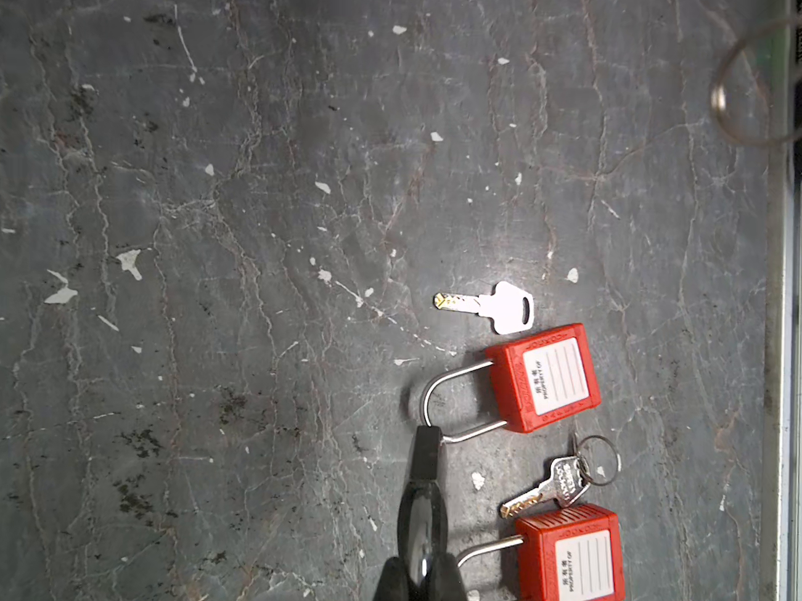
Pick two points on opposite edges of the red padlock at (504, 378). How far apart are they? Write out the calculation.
True span ≈ 3.7 cm
Opposite edges: (495, 346), (520, 431)
Apparent span = √((520 - 495)² + (431 - 346)²) = 89 px
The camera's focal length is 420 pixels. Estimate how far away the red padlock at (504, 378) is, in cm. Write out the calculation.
Distance from the camera = focal length × true span / apparent span = 420 × 3.7 / 89 = 17.5 cm
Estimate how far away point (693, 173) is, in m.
0.26
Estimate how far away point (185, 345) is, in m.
0.16
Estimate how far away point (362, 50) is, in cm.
19.3
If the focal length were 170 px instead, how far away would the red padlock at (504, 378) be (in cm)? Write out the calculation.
Distance from the camera = focal length × true span / apparent span = 170 × 3.7 / 89 = 7.1 cm
